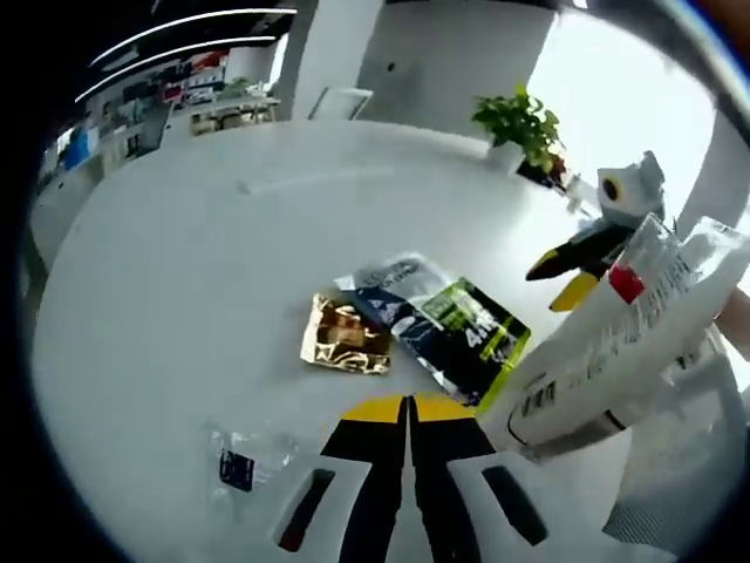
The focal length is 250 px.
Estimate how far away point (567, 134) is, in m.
1.46
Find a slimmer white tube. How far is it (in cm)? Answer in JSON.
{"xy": [587, 428], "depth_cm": 9.0}
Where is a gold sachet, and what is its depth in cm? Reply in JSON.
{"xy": [346, 333], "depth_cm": 17.7}
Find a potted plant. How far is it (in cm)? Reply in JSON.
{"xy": [523, 120], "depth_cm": 64.7}
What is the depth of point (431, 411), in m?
0.09
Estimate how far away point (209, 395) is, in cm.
11.5
